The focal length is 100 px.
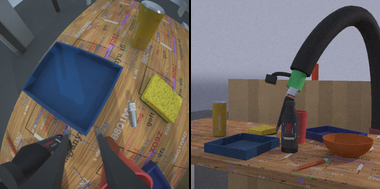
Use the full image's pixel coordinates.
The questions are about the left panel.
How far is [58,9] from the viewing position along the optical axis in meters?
1.16

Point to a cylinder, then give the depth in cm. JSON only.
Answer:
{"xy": [113, 144], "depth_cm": 13.7}

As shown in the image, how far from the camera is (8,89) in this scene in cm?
89.0

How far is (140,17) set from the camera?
149mm

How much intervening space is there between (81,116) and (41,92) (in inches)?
4.54

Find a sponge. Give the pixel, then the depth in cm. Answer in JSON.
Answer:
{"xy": [161, 99], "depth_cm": 17.8}

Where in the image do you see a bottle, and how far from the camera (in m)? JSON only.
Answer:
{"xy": [28, 161], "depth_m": 0.068}

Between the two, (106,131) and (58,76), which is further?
(58,76)

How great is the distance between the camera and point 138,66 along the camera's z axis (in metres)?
0.23

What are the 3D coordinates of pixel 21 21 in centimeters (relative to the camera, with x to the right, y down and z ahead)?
(-86.3, -90.9, 72.8)

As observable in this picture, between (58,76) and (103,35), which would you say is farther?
(103,35)

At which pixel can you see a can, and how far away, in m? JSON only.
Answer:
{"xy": [146, 24], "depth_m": 0.151}

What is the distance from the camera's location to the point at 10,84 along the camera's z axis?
904 mm

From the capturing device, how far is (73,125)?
6.94 inches

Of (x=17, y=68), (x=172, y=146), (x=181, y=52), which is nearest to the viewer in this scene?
(x=172, y=146)

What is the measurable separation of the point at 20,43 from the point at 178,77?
147.2 cm

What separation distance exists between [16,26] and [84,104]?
132.5 centimetres

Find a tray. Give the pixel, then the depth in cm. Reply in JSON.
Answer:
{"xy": [72, 84], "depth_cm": 21.7}

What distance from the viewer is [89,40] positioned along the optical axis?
9.84 inches

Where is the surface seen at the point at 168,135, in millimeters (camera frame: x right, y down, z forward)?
(190, 101, 184)

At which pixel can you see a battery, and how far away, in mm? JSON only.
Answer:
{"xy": [133, 115], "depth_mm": 187}

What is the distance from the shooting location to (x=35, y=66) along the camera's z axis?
94.0 centimetres

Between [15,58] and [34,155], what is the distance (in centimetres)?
149.5
